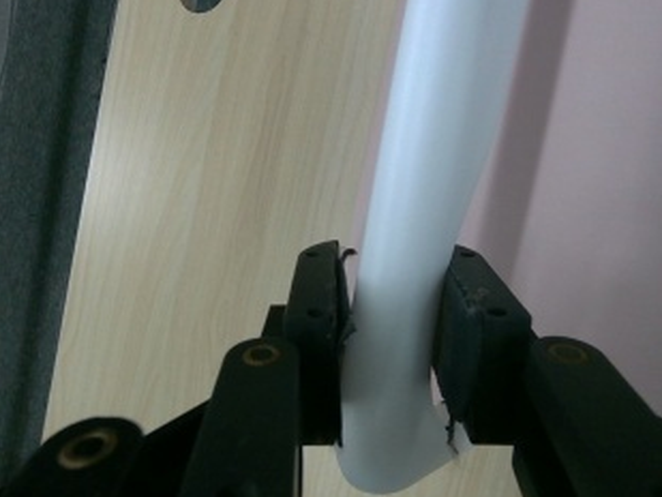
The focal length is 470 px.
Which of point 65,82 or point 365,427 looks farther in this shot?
point 65,82

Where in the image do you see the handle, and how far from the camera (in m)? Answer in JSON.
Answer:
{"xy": [410, 311], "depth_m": 0.093}

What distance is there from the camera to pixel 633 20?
27.0cm

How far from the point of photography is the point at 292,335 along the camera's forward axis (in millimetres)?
80

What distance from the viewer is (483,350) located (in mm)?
77

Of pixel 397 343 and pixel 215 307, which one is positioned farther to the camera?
pixel 215 307

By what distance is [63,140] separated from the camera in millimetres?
1248

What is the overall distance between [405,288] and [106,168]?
0.402 metres

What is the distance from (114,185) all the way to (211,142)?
0.104m

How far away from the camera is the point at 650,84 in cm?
26.7

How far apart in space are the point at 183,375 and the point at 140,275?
9.5cm

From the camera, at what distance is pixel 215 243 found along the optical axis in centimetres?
38.5

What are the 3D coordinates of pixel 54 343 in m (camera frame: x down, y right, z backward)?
(0.255, -0.739, -1.269)

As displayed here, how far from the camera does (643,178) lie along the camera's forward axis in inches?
10.60

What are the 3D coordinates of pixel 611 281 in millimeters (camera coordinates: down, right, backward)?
(20, 171, -275)

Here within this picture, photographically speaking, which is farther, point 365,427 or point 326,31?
point 326,31

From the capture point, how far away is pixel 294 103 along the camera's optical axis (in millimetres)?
358

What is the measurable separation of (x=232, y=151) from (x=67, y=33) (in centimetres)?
116.2
